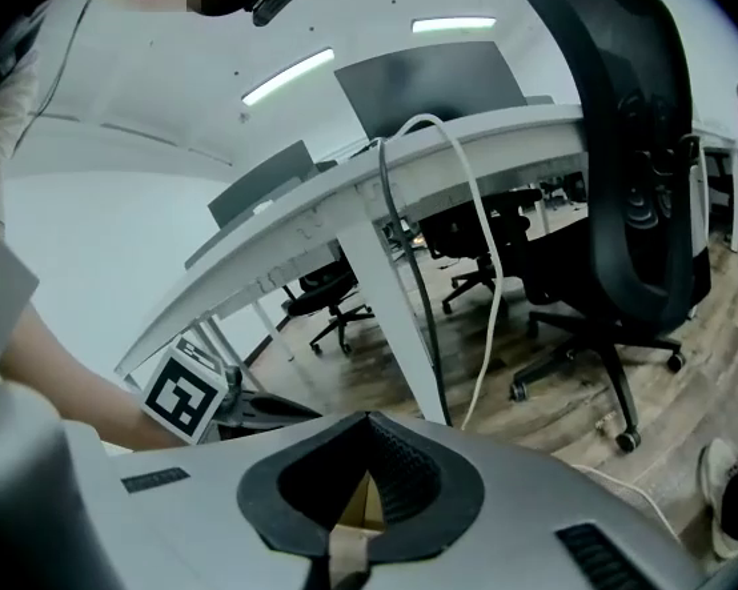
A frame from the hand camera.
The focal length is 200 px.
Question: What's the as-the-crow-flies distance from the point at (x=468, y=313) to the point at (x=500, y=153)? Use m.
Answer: 1.100m.

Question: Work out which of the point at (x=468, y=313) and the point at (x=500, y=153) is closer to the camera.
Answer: The point at (x=500, y=153).

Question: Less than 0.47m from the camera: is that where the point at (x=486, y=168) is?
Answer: Yes.

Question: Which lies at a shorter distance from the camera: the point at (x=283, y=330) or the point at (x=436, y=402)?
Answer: The point at (x=436, y=402).

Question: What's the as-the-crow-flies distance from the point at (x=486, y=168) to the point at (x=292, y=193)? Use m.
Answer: 0.252m.

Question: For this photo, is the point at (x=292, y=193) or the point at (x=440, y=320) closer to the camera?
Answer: The point at (x=292, y=193).

